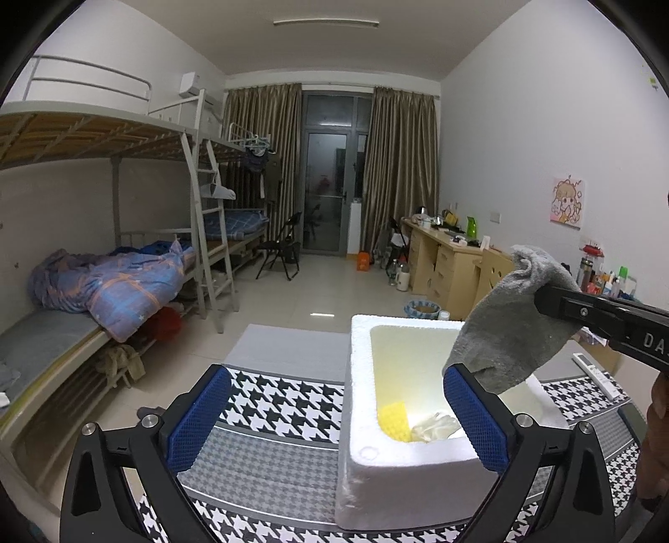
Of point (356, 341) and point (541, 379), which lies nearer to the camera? point (356, 341)
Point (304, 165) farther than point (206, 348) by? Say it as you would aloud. one hundred ninety-three centimetres
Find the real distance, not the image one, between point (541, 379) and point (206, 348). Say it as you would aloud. one hundred eighty-one centimetres
